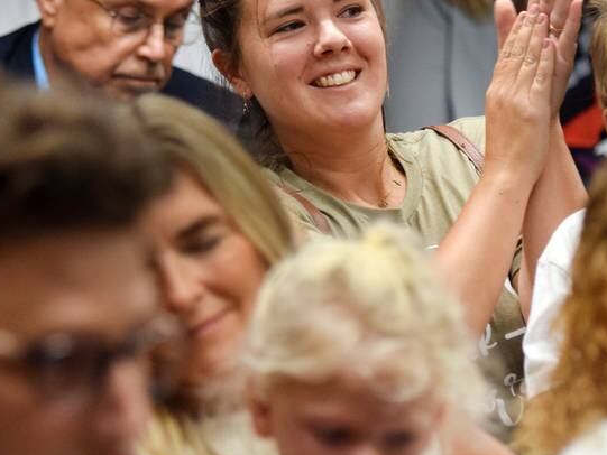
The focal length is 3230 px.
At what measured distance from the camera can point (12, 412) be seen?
273cm

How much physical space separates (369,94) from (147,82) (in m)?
1.50

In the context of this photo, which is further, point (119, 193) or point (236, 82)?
point (236, 82)

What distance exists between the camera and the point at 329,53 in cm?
579

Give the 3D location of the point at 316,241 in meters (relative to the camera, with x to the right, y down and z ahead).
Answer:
(0.02, 0.02, 3.95)

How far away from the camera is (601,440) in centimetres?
370

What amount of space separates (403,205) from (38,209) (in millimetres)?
3113

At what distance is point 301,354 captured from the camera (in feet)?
11.6

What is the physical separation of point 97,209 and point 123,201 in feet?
0.15

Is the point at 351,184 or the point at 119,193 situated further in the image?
the point at 351,184

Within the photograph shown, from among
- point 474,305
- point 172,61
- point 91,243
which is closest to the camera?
point 91,243

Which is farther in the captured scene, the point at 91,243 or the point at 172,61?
the point at 172,61

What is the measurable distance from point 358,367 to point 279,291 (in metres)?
0.20

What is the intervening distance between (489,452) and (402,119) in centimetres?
351

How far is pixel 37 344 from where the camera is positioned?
2.72m

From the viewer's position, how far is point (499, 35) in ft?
19.2

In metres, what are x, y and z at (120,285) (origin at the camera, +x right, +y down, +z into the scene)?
(-0.16, 0.05, 2.82)

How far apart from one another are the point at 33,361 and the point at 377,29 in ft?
10.7

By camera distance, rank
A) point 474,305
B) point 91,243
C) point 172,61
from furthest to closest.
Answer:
point 172,61, point 474,305, point 91,243

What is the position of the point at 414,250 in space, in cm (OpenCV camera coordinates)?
(13, 3, 375)

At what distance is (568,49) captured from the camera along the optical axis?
5.78 meters

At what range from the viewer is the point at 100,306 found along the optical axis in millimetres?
2775

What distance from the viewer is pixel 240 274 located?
160 inches
